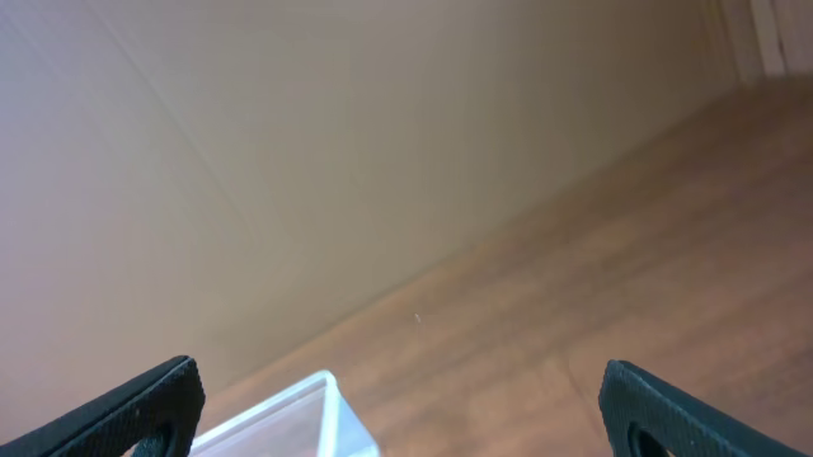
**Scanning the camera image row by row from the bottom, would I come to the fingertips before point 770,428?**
no

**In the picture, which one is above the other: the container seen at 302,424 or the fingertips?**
the fingertips

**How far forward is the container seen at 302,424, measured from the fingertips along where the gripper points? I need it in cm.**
approx. 20.5 cm

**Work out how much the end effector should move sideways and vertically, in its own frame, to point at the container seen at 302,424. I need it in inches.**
3.8 in left, 10.4 in down

